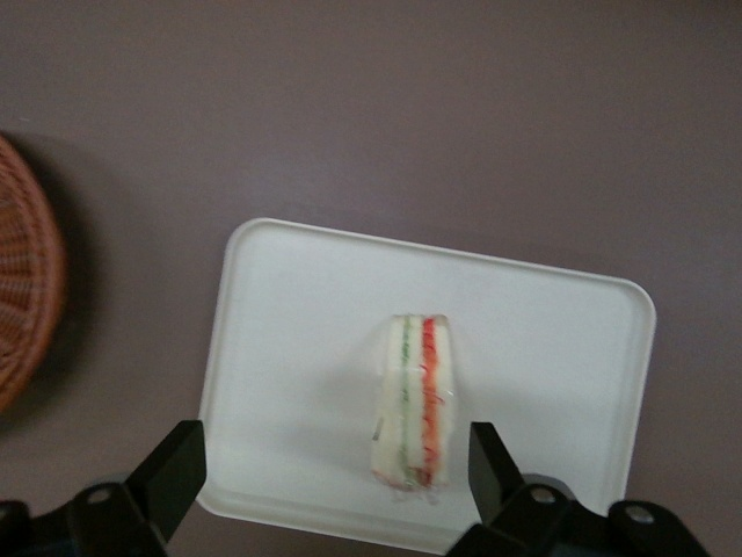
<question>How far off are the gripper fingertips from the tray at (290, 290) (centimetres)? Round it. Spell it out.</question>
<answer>twenty-five centimetres</answer>
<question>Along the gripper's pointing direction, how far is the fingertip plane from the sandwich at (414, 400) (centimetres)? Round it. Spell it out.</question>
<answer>sixteen centimetres</answer>
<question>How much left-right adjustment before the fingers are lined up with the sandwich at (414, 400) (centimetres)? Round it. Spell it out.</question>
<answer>four centimetres right</answer>
